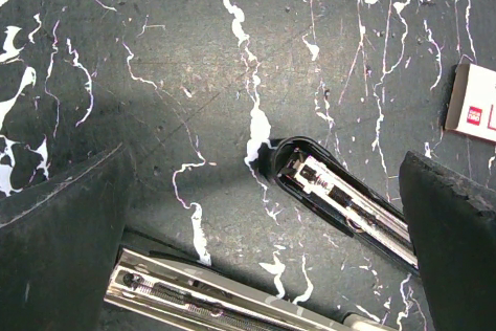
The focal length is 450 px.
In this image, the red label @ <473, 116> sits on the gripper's right.
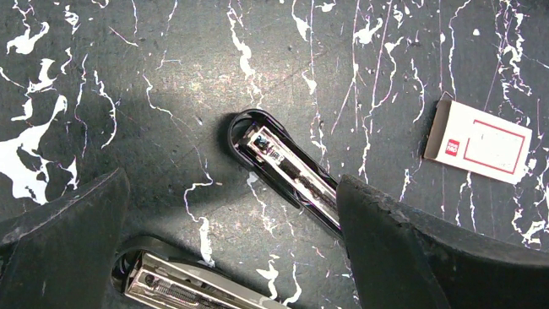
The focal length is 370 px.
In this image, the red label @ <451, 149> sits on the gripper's right.
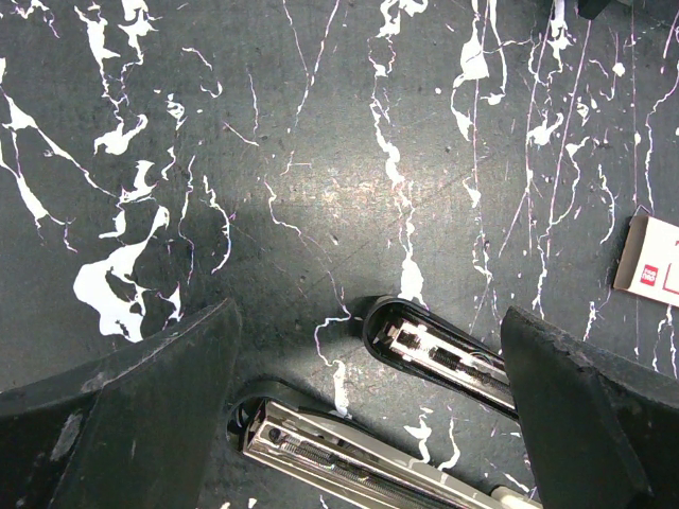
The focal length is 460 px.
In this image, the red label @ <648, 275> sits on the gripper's right.
